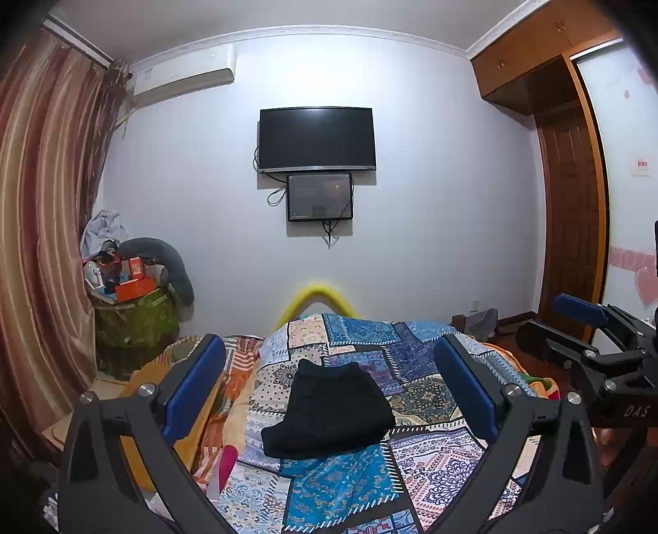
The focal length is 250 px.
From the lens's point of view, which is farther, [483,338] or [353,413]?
[483,338]

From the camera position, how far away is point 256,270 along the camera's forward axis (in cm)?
155.9

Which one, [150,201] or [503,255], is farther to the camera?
[503,255]

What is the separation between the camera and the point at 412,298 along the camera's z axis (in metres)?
1.715

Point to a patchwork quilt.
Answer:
(350, 485)

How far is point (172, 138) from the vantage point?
52.33 inches

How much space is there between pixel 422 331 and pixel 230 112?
1.667 meters

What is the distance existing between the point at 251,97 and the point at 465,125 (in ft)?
5.170

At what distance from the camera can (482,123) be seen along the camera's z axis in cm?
153.1

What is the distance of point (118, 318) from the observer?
3.420 ft

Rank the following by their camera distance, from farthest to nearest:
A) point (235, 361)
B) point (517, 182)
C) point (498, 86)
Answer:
point (517, 182)
point (498, 86)
point (235, 361)

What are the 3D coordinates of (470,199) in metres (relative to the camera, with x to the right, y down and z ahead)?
(1.047, -0.494, 1.628)

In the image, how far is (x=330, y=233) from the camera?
1570 mm

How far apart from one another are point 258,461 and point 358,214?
1.429 m

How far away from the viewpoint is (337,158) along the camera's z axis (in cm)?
141.7

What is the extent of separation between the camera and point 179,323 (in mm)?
1525

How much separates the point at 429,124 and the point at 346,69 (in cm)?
71.0

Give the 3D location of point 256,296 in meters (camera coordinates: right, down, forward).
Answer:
(-0.477, 0.196, 1.587)
